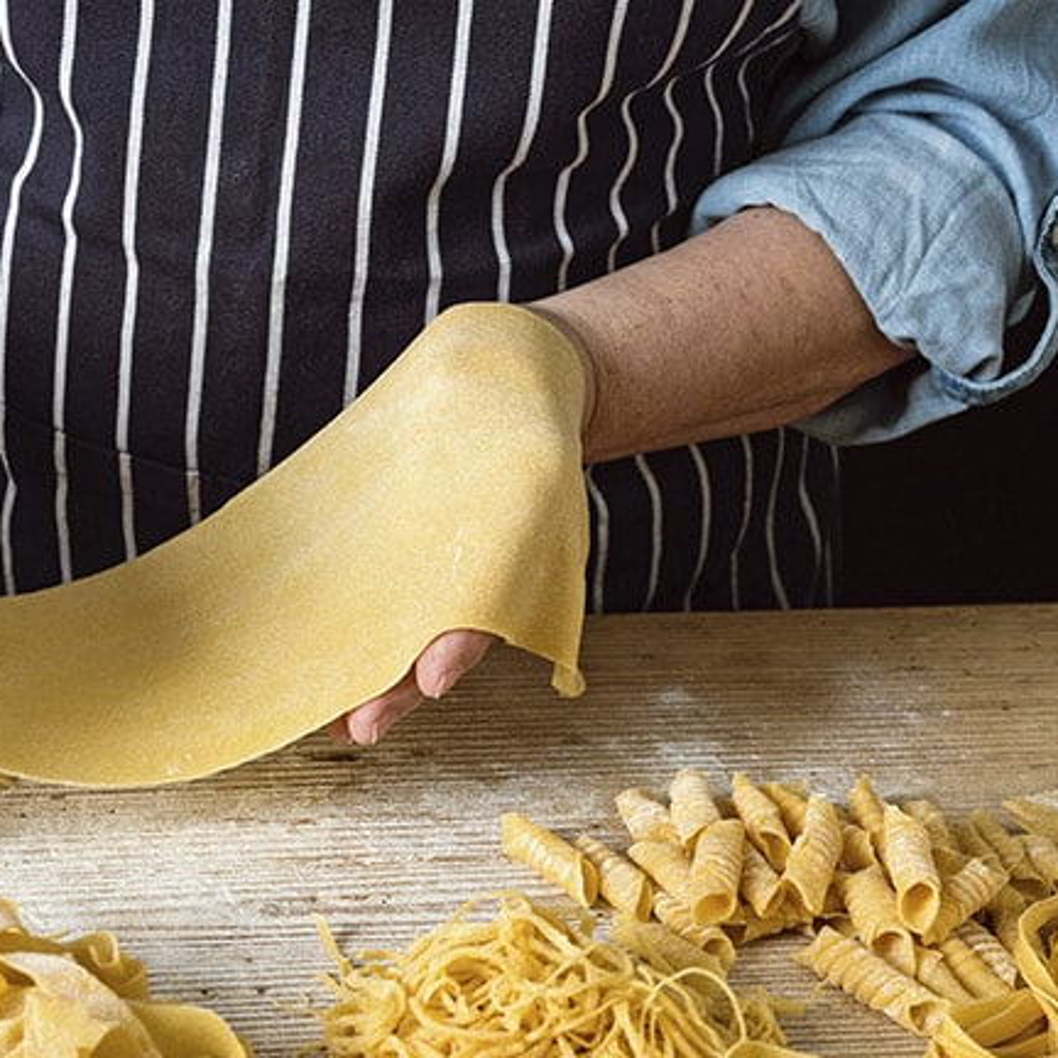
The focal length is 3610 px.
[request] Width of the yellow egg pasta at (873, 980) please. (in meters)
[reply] 0.014 meters
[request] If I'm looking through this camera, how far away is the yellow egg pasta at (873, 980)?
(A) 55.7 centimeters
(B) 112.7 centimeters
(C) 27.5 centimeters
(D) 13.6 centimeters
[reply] B
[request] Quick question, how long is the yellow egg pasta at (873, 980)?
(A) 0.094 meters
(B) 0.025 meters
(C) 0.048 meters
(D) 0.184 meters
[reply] C
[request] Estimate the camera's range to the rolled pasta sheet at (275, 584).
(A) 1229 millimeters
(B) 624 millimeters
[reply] A
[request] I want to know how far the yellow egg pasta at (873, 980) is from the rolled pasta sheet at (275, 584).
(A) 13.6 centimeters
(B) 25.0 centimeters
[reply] B
